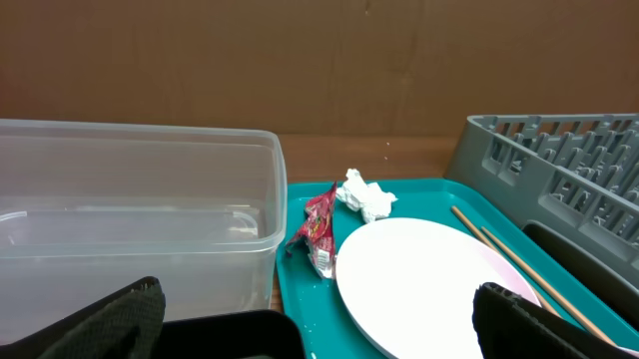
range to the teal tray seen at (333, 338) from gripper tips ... 188 millimeters.
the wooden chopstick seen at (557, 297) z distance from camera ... 323 millimeters.
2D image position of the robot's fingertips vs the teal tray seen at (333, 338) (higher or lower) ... Higher.
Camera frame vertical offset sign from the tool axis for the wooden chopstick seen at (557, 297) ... Down.
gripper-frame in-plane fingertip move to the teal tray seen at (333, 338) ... Right by 11 millimeters, down by 155 millimeters.
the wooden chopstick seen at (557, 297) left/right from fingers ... Right by 239 millimeters.
